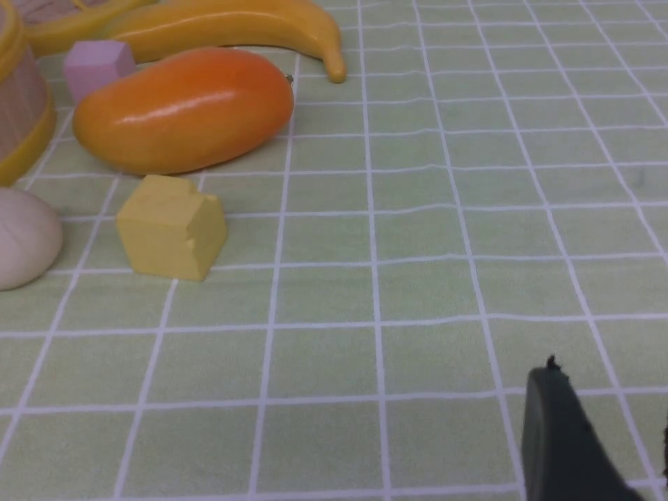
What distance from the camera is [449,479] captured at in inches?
8.93

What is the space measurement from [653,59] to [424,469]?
0.370 metres

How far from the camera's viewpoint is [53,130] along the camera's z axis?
0.412 metres

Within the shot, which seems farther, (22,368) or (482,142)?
(482,142)

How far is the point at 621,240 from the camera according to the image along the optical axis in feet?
1.037

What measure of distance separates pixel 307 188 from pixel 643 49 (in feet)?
0.955

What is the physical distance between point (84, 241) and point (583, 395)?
253 mm

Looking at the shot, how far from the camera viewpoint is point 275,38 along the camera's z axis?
0.479 m

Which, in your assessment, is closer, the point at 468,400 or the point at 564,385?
the point at 564,385

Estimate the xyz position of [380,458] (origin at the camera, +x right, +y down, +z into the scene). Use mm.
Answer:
(18, 78, 235)

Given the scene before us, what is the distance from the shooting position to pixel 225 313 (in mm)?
294

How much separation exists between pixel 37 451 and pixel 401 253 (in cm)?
17.9

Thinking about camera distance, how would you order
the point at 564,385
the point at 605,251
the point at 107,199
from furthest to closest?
the point at 107,199 → the point at 605,251 → the point at 564,385

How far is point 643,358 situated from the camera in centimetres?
26.1

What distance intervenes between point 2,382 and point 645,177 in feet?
1.113

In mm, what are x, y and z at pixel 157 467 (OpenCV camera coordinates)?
(-65, 81, 239)

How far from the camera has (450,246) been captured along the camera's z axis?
31.9 centimetres

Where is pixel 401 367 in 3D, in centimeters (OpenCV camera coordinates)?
(2.9, 5.0, 26.5)

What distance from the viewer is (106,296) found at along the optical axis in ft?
1.002

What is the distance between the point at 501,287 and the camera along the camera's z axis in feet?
0.972

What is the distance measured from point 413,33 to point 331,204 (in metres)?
0.217

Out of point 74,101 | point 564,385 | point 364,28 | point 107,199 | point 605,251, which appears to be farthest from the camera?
point 364,28
